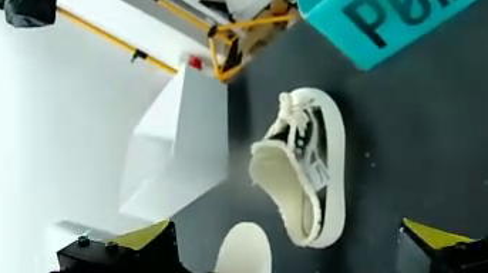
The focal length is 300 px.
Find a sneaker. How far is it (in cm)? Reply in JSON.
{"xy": [298, 161], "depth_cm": 38.2}
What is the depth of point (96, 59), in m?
1.861
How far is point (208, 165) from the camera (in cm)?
63.0
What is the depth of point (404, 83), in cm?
41.8
